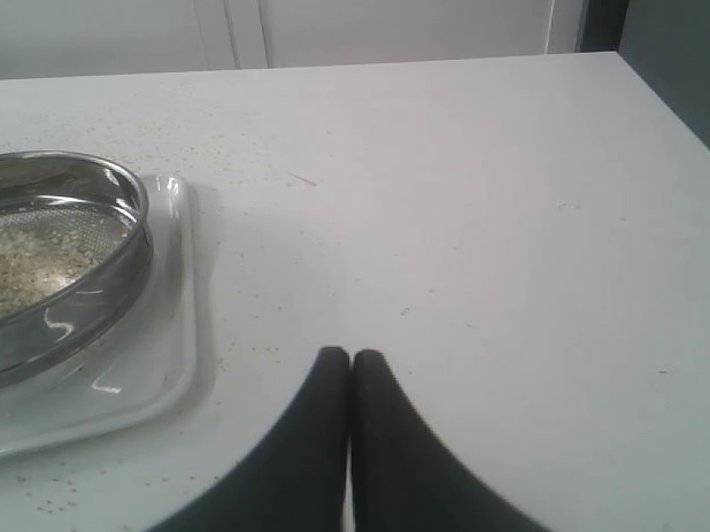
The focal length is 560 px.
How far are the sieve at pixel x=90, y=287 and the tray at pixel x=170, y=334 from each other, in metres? A string stretched from the sieve at pixel x=90, y=287 to the tray at pixel x=170, y=334 would measure 0.056 meters.
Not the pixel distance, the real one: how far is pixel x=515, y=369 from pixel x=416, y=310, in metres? The estimated distance from pixel x=416, y=310 to pixel x=515, y=369 is 0.070 meters.
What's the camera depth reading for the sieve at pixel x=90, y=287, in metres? The depth at the sieve at pixel x=90, y=287 is 0.318 meters.
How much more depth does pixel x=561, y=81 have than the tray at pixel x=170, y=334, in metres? Depth-wise, pixel x=561, y=81 exceeds the tray at pixel x=170, y=334 by 0.264 meters.
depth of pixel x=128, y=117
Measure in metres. Measured from the camera, pixel x=128, y=117 is 0.608 meters away.
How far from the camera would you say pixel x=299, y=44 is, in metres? The picture puts pixel x=299, y=44 at a depth of 0.827 meters.
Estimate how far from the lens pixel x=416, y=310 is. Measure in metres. From the viewpoint of this photo, pixel x=416, y=310 is 0.357 meters away.
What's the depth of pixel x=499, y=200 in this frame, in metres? Relative to the camera, pixel x=499, y=200 sits at a depth of 0.445 meters.
